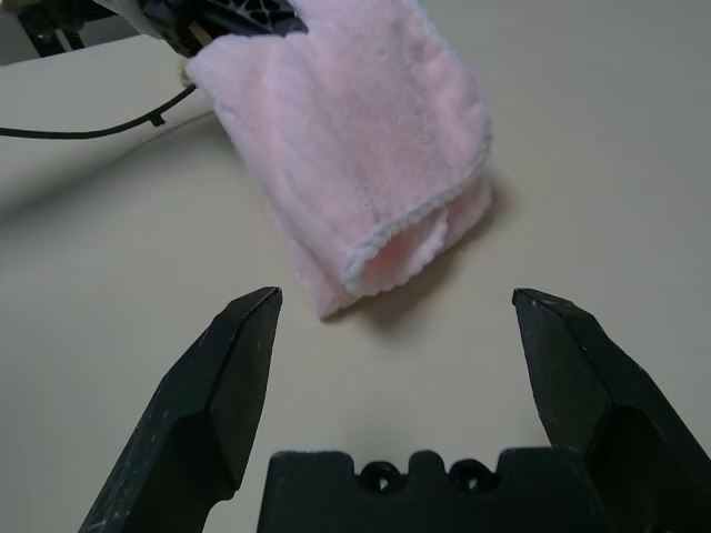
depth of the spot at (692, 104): 36.4 cm
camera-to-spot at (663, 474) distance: 6.7 cm
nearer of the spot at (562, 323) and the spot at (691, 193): the spot at (562, 323)
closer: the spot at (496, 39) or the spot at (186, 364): the spot at (186, 364)
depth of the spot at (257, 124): 21.0 cm
